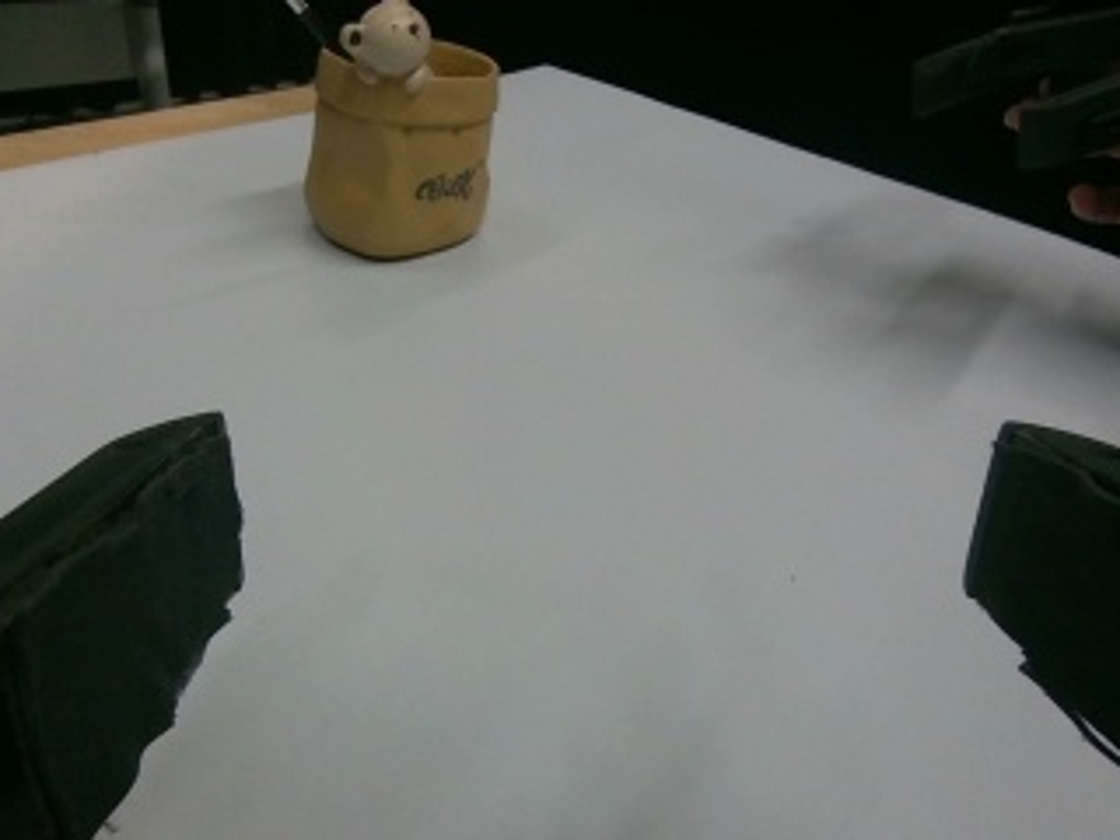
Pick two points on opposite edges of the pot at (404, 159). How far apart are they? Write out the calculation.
Physical span ≈ 7.5 cm
Edges: (312, 141), (486, 157)
Span in pixels = sqrt((486 - 312)^2 + (157 - 141)^2) = 175 px
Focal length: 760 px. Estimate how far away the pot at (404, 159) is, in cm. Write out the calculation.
Distance from the camera = focal length * physical span / span in pixels = 760 * 7.5 / 175 = 32.6 cm
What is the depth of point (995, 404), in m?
0.316
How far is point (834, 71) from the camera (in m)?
0.575
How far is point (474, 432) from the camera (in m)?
0.249
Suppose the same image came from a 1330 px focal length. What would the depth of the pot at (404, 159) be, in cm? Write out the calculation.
Distance from the camera = focal length * physical span / span in pixels = 1330 * 7.5 / 175 = 57.0 cm
